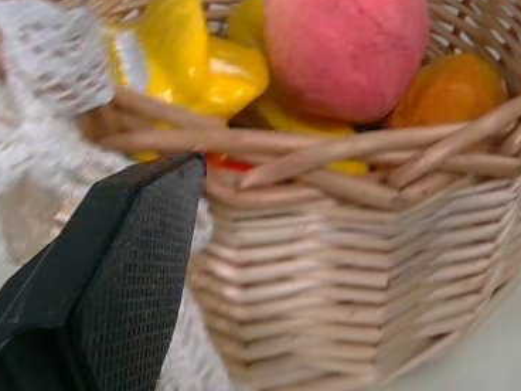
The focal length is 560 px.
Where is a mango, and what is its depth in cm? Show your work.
Location: (452, 88)
Endpoints: (405, 94), (503, 83)
Span in the image = √((503 - 405)² + (94 - 83)²) = 99 px
True span ≈ 4.0 cm
Depth = focal length × true span / span in the image = 560 × 4.0 / 99 = 22.6 cm
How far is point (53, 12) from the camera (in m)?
0.104
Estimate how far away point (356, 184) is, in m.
0.118
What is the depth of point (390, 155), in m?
0.121
